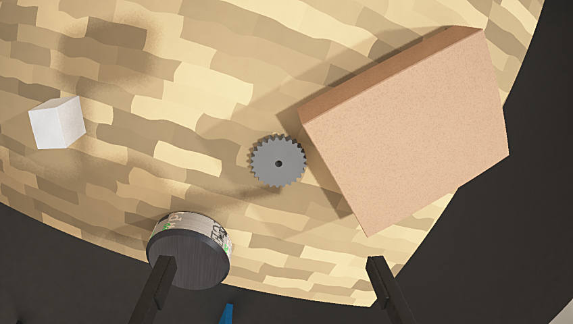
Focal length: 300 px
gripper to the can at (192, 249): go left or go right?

Left.

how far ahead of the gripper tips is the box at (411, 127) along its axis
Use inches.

2.9 in.

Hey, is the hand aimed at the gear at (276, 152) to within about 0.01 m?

No.

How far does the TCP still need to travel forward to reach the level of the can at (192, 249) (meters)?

0.088 m.

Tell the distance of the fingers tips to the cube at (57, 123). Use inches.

7.9 in.

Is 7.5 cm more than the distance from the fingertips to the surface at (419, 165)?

No.

